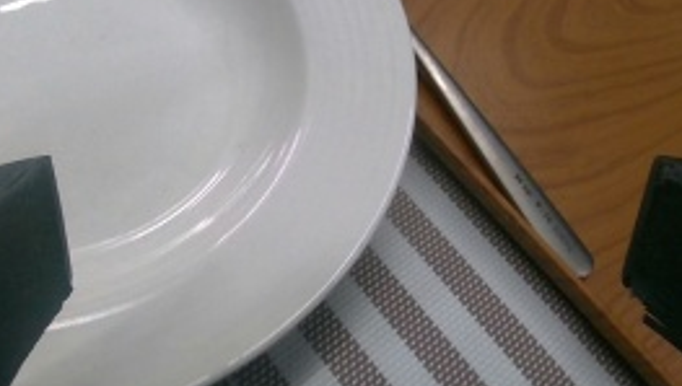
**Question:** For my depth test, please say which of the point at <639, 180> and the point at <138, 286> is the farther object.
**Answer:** the point at <639, 180>

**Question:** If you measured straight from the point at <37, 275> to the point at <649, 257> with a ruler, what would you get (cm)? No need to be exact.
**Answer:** approximately 9 centimeters

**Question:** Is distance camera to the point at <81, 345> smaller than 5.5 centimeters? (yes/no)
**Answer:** no

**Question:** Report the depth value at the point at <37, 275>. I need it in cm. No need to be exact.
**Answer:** approximately 8 centimeters

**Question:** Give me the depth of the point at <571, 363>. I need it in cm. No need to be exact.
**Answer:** approximately 17 centimeters

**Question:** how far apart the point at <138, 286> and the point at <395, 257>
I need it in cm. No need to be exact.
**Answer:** approximately 8 centimeters

